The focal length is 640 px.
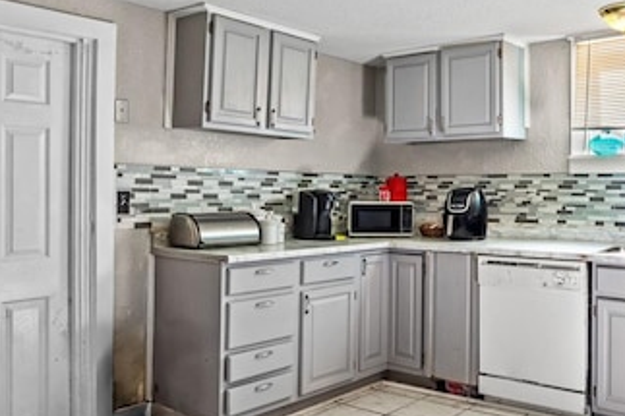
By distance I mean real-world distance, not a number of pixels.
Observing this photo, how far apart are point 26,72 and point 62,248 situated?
0.85 meters

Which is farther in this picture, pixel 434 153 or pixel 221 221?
pixel 434 153

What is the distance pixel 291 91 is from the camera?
406 cm

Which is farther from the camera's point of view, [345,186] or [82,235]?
[345,186]

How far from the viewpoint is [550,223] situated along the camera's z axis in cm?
400

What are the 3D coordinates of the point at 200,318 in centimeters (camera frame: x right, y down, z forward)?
(-53, 54, 335)

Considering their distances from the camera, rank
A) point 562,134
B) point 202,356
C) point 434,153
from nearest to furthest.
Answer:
point 202,356 → point 562,134 → point 434,153

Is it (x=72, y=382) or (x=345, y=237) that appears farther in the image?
(x=345, y=237)

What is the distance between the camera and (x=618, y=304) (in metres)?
3.07

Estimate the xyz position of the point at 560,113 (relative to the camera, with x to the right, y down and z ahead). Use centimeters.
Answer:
(161, -62, 396)

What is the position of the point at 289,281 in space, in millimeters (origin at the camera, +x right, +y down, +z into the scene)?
(-107, 392, 3537)

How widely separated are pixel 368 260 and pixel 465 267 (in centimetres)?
61

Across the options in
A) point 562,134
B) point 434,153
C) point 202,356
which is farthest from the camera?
point 434,153

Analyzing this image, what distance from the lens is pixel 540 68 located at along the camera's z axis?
4.05 meters

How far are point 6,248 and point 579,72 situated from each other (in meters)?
3.28

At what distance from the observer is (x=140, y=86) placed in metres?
3.63

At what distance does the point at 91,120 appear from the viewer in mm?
3385

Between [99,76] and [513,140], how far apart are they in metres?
2.52

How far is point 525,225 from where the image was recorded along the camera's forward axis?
4.13 meters

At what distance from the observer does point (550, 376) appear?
3.33m

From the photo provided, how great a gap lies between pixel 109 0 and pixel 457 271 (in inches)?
94.2

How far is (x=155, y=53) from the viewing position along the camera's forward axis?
145 inches

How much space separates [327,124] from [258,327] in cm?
177
